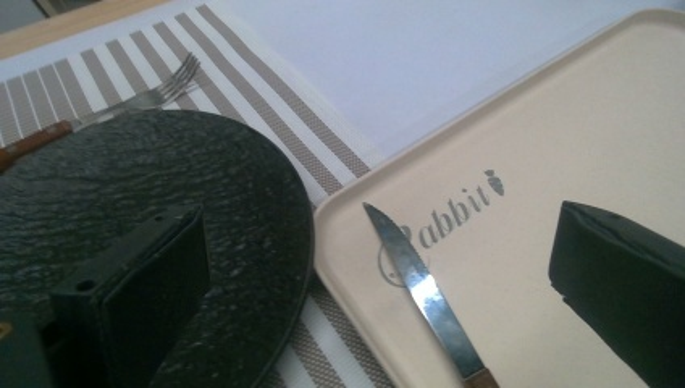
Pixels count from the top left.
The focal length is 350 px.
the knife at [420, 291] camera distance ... 7 inches
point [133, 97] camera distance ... 11 inches
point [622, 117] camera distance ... 10 inches
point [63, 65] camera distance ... 12 inches
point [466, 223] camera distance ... 8 inches
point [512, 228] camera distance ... 8 inches
